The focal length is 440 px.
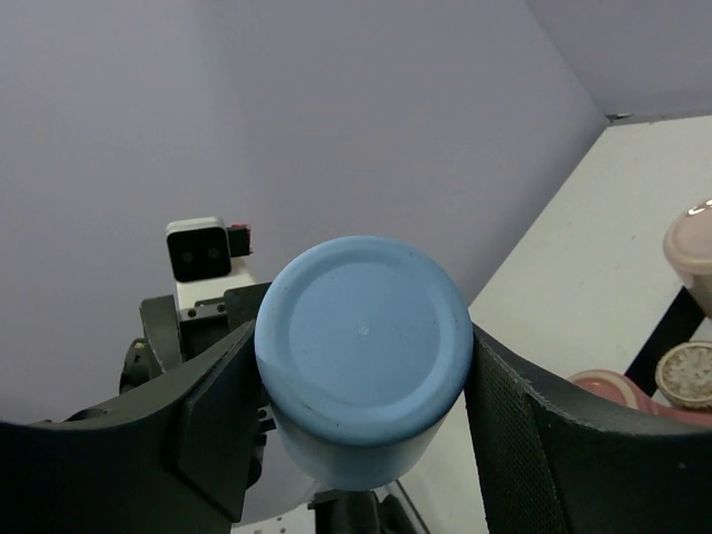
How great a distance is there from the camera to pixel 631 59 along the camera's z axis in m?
0.684

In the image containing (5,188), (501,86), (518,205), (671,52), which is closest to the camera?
(5,188)

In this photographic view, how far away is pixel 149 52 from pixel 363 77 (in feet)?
0.995

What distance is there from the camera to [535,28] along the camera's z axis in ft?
2.464

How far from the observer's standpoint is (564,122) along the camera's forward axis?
0.809 m

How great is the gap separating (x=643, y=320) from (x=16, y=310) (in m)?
0.819

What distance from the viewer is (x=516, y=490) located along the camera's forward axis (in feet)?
0.327

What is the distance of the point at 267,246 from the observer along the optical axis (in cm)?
68.9

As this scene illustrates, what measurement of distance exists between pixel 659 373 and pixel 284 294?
40.3cm

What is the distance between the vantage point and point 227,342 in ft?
0.423

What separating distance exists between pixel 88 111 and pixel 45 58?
7.4 centimetres

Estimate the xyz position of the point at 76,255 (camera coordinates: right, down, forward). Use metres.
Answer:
(-0.407, -0.026, 0.610)

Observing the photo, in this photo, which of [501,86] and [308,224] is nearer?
[308,224]

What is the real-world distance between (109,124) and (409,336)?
0.633 m

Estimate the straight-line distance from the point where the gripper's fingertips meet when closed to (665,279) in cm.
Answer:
51.7

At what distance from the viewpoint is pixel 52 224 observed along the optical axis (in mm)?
594

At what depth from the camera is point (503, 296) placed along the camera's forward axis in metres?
0.726

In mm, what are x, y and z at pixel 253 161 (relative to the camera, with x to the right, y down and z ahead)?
(-168, -168, 656)

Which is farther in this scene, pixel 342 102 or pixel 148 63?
pixel 342 102

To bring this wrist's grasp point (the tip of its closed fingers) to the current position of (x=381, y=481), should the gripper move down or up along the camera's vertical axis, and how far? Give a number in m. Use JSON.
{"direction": "down", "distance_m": 0.047}

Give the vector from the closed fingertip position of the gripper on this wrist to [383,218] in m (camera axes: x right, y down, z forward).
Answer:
(0.032, -0.111, 0.588)

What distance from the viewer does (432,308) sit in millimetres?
121

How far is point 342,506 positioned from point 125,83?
60.5 cm

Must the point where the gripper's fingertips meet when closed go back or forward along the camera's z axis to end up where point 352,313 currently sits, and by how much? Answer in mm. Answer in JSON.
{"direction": "back", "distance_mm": 29}

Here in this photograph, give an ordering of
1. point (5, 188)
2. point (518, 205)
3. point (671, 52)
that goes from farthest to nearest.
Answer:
point (518, 205) > point (671, 52) > point (5, 188)

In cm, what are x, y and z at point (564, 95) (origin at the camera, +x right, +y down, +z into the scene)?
(36.7, -32.9, 79.7)

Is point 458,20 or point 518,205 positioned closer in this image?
point 458,20
